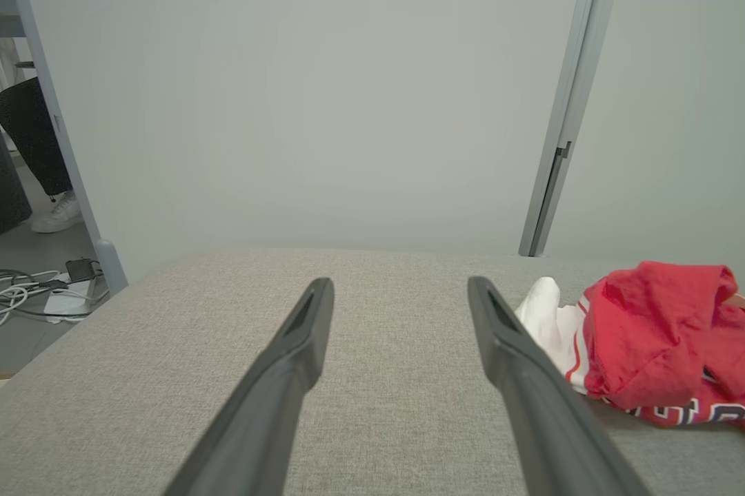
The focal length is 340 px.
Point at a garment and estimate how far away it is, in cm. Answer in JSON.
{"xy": [664, 346], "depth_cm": 21.2}
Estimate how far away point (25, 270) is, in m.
1.065
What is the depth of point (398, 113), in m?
0.664
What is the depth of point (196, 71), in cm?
61.1
